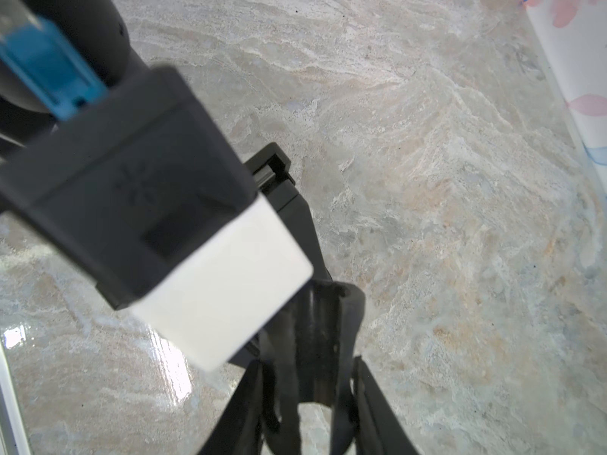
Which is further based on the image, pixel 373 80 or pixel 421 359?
pixel 373 80

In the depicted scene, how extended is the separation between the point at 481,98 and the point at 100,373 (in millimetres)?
542

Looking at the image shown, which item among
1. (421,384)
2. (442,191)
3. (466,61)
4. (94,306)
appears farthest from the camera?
(466,61)

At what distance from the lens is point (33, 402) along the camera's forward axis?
0.819ft

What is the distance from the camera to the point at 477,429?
11.53 inches

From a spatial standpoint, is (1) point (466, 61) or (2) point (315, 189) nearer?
(2) point (315, 189)

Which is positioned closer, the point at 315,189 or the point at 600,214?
the point at 315,189

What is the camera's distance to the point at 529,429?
30.0cm

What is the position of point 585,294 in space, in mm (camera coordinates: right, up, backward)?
(377, -83, -327)

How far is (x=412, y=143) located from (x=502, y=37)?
21.5 centimetres

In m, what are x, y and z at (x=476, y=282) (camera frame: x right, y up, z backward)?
(0.217, -0.065, -0.312)

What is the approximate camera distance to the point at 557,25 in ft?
1.158

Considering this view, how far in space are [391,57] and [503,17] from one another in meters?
0.192

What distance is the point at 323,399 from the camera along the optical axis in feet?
0.258

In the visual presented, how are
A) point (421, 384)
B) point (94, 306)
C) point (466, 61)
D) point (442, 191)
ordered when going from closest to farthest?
point (94, 306), point (421, 384), point (442, 191), point (466, 61)

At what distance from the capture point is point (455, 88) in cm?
33.6

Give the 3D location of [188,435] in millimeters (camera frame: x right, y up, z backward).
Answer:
(-115, -195, -260)

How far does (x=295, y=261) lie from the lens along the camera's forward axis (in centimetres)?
5.8

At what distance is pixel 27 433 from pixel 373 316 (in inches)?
13.88

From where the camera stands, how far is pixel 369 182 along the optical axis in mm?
309

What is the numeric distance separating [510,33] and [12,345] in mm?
692

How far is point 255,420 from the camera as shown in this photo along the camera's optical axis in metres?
0.075

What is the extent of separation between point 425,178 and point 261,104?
0.219 metres
